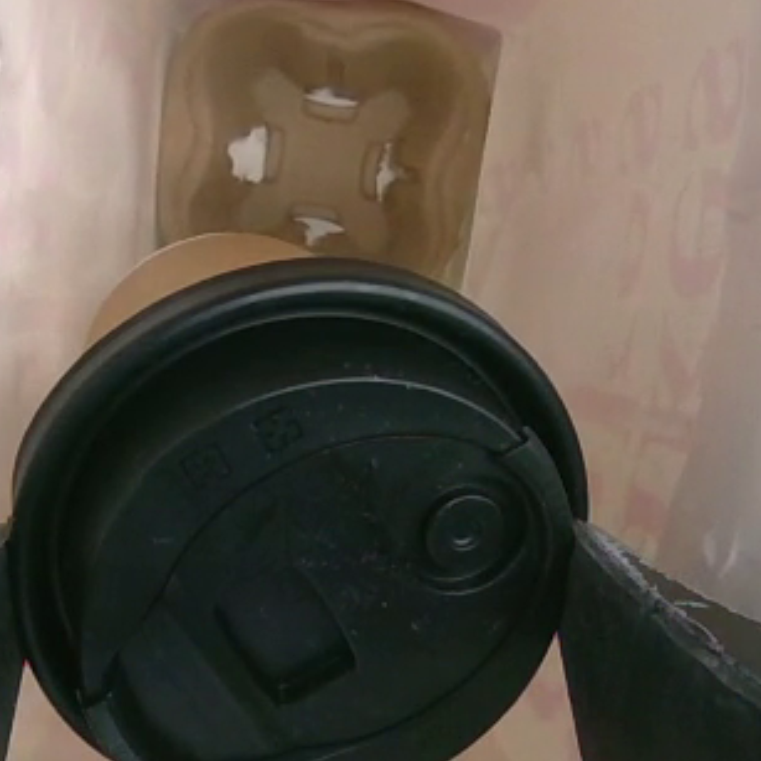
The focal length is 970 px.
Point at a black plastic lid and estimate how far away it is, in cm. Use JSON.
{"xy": [303, 489], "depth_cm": 12.9}
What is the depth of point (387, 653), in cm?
14.3
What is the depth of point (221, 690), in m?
0.138
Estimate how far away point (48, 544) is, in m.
0.134
